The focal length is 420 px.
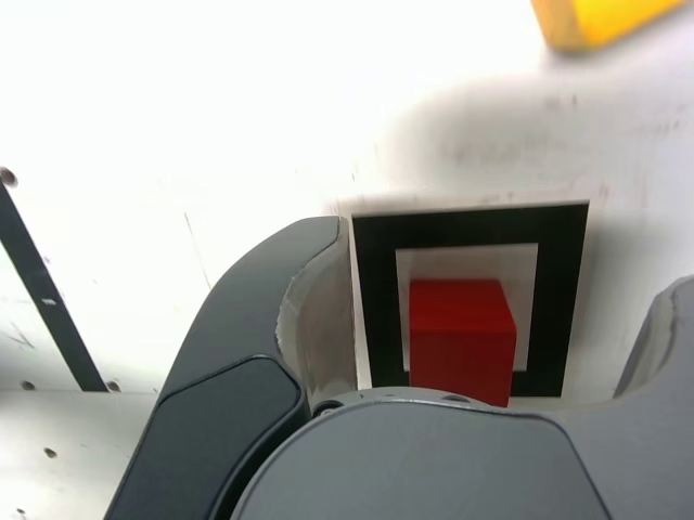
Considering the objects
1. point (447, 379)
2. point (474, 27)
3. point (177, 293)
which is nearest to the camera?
point (474, 27)

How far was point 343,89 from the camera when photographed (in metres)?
0.164

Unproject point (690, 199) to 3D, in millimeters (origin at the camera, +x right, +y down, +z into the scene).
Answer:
(135, -24, 164)

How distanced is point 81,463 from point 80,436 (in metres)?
0.032

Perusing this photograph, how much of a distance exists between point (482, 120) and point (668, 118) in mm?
66

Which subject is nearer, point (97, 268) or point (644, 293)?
point (644, 293)

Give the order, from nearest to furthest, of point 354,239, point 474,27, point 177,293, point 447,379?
1. point 474,27
2. point 447,379
3. point 354,239
4. point 177,293

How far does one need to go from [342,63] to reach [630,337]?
0.177 m

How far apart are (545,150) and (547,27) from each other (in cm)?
4.3

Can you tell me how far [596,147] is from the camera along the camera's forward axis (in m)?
0.160

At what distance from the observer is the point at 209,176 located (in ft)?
0.620

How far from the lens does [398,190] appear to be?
0.179 m

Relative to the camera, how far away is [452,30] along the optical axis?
0.150 metres

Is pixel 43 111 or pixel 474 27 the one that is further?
pixel 43 111

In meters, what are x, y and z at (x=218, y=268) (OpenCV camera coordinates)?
(-0.062, 0.004, 0.211)

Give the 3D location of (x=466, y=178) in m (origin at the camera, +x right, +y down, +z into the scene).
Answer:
(0.050, -0.034, 0.173)

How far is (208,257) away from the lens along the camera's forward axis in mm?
209

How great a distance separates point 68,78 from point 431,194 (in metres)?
0.162

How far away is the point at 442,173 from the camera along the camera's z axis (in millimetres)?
174

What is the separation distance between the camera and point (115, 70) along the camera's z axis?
174mm

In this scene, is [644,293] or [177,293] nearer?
[644,293]

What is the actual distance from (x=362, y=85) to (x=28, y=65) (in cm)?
14.3

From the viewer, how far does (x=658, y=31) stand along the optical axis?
141 mm
